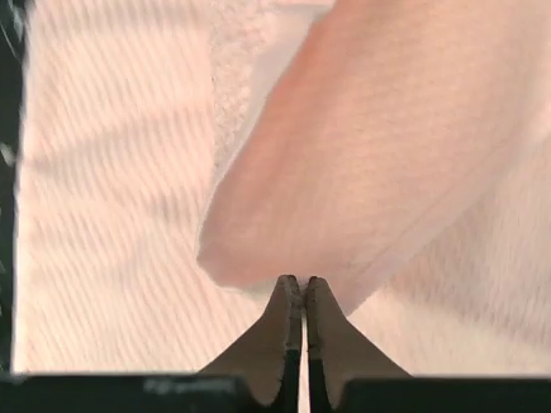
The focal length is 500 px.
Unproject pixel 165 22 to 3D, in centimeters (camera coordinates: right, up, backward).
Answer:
(-4.4, 7.4, -20.6)

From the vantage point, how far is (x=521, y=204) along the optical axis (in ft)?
0.578

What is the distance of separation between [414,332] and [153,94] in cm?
14.5

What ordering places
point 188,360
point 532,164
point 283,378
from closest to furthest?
point 283,378
point 532,164
point 188,360

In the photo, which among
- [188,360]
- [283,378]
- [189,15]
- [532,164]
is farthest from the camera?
[188,360]

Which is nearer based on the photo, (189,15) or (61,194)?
(189,15)

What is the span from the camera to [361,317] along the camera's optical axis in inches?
7.82

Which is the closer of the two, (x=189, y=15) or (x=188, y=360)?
(x=189, y=15)

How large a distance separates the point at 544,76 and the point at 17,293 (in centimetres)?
25.1

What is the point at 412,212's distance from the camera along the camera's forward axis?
18.9 centimetres

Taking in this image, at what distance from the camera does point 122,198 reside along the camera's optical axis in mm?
224

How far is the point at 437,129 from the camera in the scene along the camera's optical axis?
0.185 meters

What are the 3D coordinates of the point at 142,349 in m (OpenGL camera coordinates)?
(-0.062, -0.066, -0.233)

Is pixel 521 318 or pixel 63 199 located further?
pixel 63 199

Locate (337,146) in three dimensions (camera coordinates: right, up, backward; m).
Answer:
(0.024, 0.023, -0.192)

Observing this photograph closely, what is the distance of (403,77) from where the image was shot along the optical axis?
186 millimetres

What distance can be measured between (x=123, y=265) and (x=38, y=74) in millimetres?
92

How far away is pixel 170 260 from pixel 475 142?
13.6 centimetres

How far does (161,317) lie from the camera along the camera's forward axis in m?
0.227

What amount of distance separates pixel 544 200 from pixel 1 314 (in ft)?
0.832

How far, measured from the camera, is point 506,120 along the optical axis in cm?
17.7

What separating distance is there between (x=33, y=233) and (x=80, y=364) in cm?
6.7

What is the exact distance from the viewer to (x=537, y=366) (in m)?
0.183
